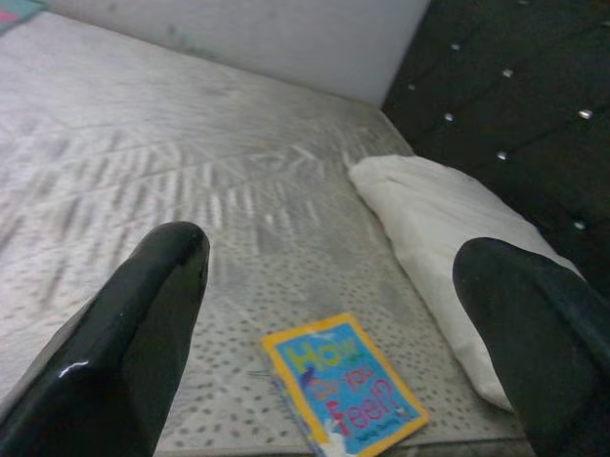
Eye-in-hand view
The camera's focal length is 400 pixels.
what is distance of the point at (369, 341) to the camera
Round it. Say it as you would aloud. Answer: sixty centimetres
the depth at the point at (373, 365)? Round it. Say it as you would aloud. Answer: fifty-seven centimetres
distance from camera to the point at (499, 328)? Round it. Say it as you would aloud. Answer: nine centimetres
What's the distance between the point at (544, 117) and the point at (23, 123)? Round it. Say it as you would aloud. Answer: one hundred fourteen centimetres
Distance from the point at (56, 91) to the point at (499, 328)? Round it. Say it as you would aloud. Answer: one hundred four centimetres
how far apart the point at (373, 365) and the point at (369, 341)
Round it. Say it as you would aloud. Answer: four centimetres
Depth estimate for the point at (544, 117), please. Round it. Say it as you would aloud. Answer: ninety-six centimetres
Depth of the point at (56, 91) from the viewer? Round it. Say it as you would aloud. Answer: eighty-eight centimetres
